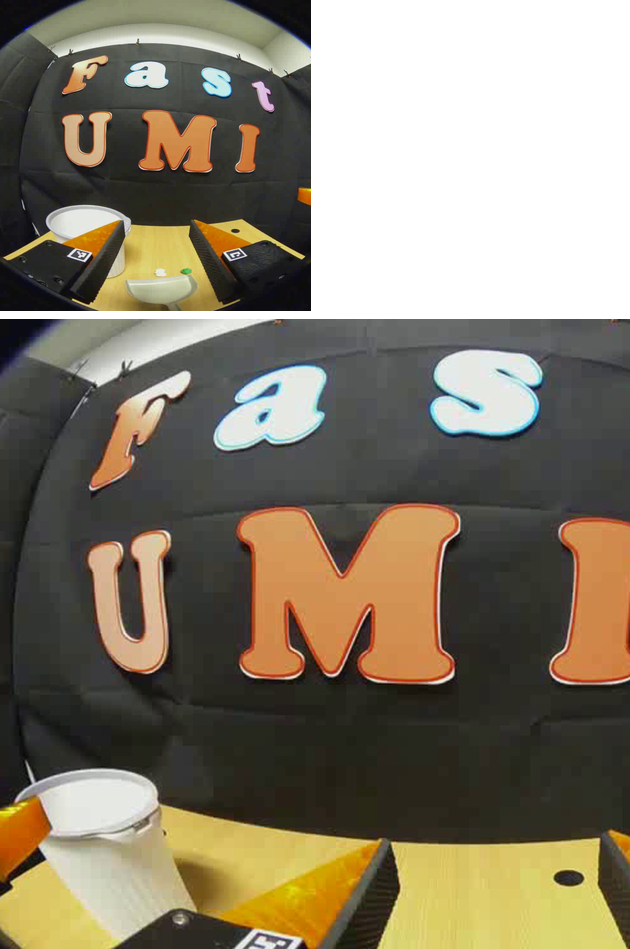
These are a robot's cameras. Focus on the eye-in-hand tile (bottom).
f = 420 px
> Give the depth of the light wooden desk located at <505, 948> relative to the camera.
13.6 in or so.
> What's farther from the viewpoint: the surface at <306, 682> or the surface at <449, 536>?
That's the surface at <306, 682>.
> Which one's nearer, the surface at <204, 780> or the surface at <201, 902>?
Looks like the surface at <201, 902>.
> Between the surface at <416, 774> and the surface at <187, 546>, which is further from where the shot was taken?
The surface at <187, 546> is more distant.
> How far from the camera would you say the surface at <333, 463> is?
24.8 in from the camera.
